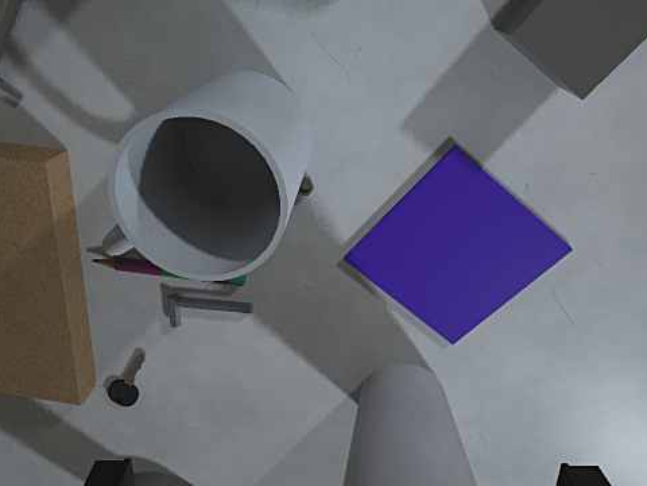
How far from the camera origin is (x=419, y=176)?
0.982 feet

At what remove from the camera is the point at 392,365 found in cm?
35.8

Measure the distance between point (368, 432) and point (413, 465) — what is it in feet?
0.13

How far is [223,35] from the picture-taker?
0.27 meters

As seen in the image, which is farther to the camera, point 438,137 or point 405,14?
point 438,137

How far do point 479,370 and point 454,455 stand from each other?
8.0cm

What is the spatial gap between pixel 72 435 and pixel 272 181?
0.28 meters

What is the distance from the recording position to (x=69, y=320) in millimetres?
337

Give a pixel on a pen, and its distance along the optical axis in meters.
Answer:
(154, 270), 0.332 meters

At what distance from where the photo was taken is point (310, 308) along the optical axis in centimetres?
34.5

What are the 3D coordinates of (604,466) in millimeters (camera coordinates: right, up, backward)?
(199, -158, -383)

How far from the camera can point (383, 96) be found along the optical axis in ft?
0.92

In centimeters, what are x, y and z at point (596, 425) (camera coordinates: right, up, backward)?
(18.5, -12.4, -36.8)

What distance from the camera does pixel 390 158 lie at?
0.30 m

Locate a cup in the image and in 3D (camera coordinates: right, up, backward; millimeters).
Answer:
(406, 432), at (46, -105, -294)

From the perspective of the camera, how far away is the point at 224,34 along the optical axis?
27.3 cm

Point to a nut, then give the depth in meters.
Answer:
(309, 191), 0.303 meters

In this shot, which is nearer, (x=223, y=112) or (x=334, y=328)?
(x=223, y=112)

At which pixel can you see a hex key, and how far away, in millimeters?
(202,304), 342 millimeters

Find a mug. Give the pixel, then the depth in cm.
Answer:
(210, 177), 30.5 cm

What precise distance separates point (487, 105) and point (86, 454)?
403 millimetres

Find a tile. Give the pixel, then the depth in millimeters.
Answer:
[456, 247], 313 millimeters
